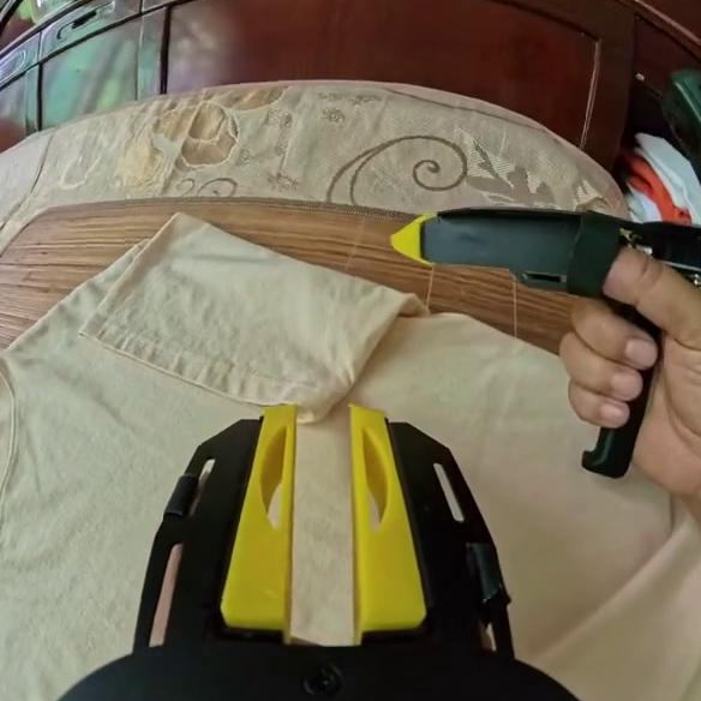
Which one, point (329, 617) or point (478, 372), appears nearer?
point (329, 617)

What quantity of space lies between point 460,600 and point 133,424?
261mm

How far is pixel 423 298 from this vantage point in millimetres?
316

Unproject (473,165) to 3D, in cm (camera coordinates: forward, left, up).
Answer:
(39.8, -16.0, 24.4)

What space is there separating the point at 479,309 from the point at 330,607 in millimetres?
277

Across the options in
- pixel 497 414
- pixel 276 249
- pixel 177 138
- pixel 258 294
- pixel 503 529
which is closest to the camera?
pixel 503 529

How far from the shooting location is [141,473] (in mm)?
204

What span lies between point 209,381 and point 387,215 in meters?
0.27

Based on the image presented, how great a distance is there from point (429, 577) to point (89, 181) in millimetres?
727

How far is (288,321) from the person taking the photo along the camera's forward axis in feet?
0.92

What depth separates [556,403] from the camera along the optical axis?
0.24m

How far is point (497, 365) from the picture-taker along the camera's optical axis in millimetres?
264

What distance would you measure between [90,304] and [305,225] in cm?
25.6

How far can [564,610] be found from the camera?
6.12 inches

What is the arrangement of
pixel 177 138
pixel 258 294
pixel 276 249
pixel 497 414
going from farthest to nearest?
1. pixel 177 138
2. pixel 276 249
3. pixel 258 294
4. pixel 497 414

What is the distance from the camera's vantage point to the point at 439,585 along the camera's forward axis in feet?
0.20

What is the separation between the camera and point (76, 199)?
0.45 meters

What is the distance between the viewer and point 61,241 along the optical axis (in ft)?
1.30

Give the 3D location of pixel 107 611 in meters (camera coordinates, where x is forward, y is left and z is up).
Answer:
(0.144, 0.165, -0.170)

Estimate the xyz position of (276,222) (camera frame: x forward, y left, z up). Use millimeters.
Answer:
(380, 83, 151)

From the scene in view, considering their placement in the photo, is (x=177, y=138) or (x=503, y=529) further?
(x=177, y=138)

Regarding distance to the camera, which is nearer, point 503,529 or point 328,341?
point 503,529

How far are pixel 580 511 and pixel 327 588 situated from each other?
0.610ft
